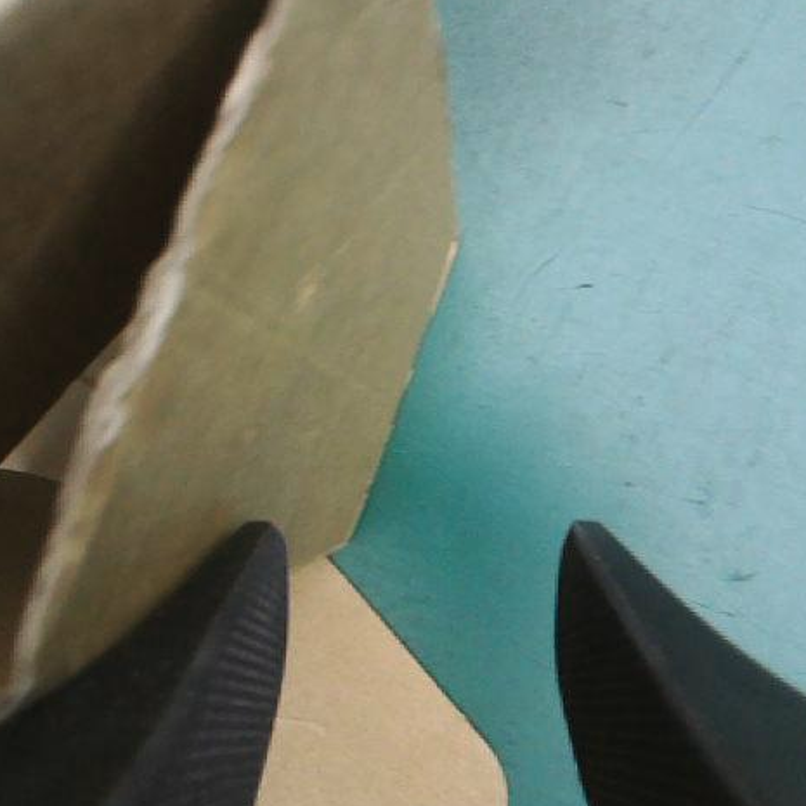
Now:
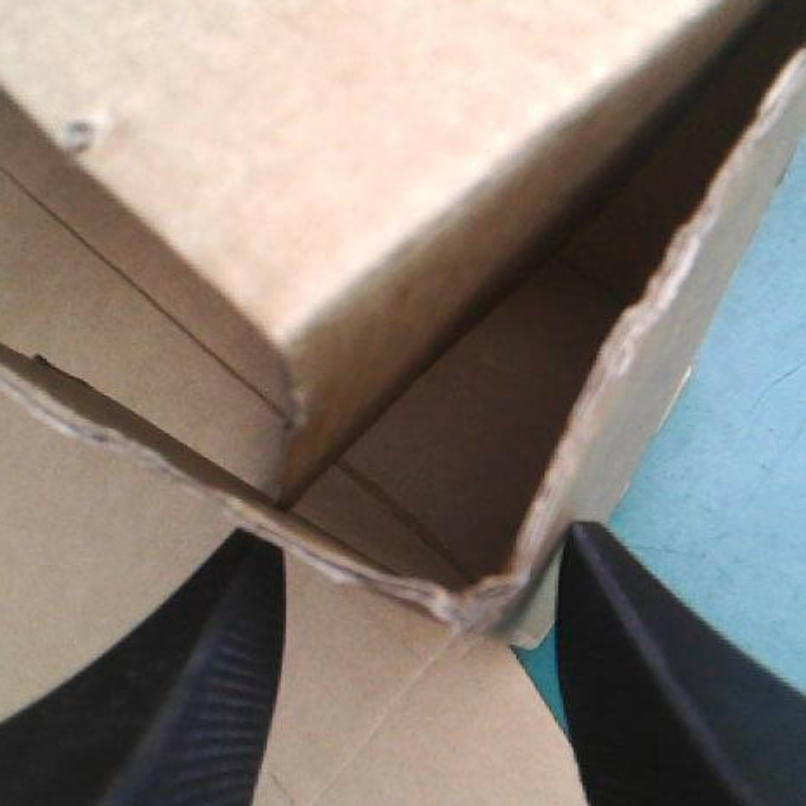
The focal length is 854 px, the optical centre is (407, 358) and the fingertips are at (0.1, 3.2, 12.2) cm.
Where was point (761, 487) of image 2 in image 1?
[529, 379]
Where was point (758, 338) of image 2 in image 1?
[517, 228]
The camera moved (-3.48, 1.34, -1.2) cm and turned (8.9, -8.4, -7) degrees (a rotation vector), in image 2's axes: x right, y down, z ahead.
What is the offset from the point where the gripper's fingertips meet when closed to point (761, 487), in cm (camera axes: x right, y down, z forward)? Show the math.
Same point in image 1: (529, 379)
Lens distortion: small
Without the rotation = (529, 379) rotated by (-8.9, 8.4, 7) degrees = (652, 540)
Disparity in x = 652 − 761 = -109 px
Pixels from centre = 652 − 407 = 245 px
Depth = (focal length × move right − pixels from centre × move ahead) / disparity = (854 × (-3.48) − 245 × (-1.2)) / (-109) = (-2971.92 − (-294)) / (-109) = -2677.92 / (-109) = 24.6 cm
Right of the camera = (x − centre x) × depth / focal length = (761 − 407) × 24.6 / 854 = 10.2 cm
Down from the camera = (y − centre y) × depth / focal length = (487 − 358) × 24.6 / 854 = 3.7 cm
Offset = (right, down, depth) − fingertips = (10.2, 3.7, 24.6) − (0.1, 3.2, 12.2) = (10.1, 0.5, 12.4) cm
Between the fingers? no
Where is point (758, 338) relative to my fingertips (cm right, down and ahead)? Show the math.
Same point in image 1: (517, 228)
Lens distortion: small
Without the rotation = (517, 228) rotated by (-8.9, 8.4, 7) degrees = (653, 382)
Disparity in x = 653 − 758 = -105 px
Pixels from centre = 653 − 407 = 246 px
Depth = (focal length × move right − pixels from centre × move ahead) / disparity = (854 × (-3.48) − 246 × (-1.2)) / (-105) = (-2971.92 − (-295.2)) / (-105) = -2676.72 / (-105) = 25.5 cm
Right of the camera = (x − centre x) × depth / focal length = (758 − 407) × 25.5 / 854 = 10.5 cm
Down from the camera = (y − centre y) × depth / focal length = (338 − 358) × 25.5 / 854 = -0.6 cm
Offset = (right, down, depth) − fingertips = (10.5, -0.6, 25.5) − (0.1, 3.2, 12.2) = (10.4, -3.8, 13.3) cm
Between the fingers? no
